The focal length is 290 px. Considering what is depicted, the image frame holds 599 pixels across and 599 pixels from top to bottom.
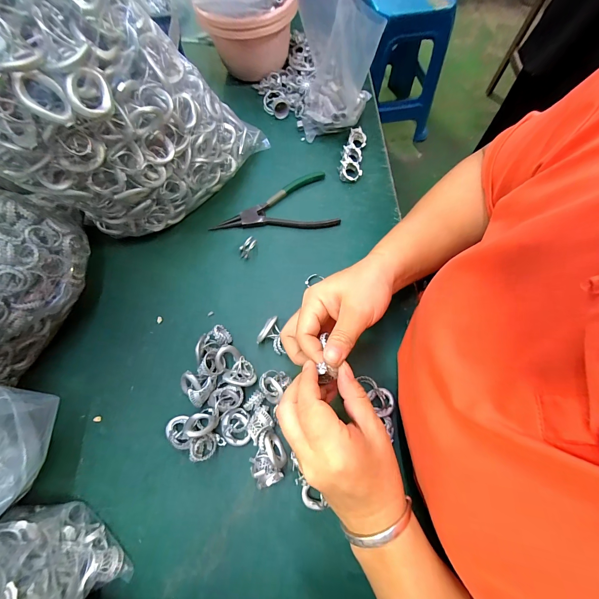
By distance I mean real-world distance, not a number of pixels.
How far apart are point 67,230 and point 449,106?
154.7cm

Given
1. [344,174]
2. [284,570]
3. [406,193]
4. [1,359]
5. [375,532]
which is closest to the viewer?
[375,532]

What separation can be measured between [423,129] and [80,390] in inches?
58.24

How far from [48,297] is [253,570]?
12.76 inches

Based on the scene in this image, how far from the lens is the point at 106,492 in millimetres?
281

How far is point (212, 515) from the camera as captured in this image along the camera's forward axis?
27.3cm

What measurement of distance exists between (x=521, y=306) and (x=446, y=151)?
1.470 meters

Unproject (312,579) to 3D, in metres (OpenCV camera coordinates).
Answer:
(0.011, 0.247, 0.253)

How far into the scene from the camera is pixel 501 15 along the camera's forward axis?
4.639ft

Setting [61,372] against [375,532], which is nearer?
[375,532]

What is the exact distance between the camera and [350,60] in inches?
14.43

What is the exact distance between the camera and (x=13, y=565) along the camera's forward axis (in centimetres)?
19.9

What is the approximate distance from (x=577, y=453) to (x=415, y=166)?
146.7 centimetres

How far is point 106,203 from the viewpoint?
28.9 cm

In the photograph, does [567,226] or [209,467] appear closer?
[567,226]

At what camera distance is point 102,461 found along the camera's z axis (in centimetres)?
29.1

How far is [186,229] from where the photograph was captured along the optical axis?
1.293ft

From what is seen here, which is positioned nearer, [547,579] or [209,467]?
[547,579]

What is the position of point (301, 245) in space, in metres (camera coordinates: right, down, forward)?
(0.002, -0.071, 0.379)

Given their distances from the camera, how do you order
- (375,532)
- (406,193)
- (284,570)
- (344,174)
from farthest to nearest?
(406,193) → (344,174) → (284,570) → (375,532)

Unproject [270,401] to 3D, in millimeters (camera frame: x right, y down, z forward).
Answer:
(-31, 107, 301)

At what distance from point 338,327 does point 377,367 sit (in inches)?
4.35

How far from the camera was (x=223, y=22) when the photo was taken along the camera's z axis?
1.275ft
